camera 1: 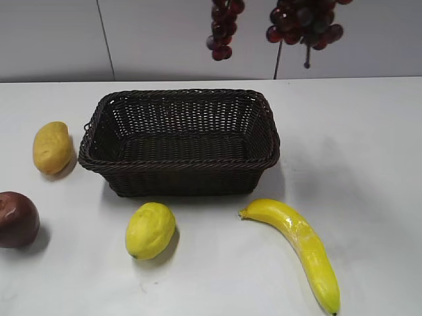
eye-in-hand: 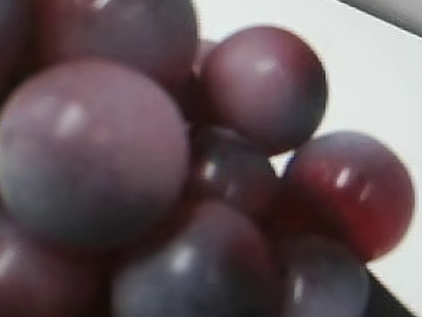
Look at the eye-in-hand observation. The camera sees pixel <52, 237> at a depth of 7 cm.
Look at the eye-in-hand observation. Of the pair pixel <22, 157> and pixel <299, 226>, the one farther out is pixel <299, 226>.
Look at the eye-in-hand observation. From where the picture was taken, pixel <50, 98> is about 7 cm away.
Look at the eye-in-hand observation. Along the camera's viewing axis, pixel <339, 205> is 10 cm out.
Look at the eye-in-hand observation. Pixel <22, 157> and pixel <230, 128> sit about 4 cm from each other.
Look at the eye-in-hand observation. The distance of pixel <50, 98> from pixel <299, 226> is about 5 cm.
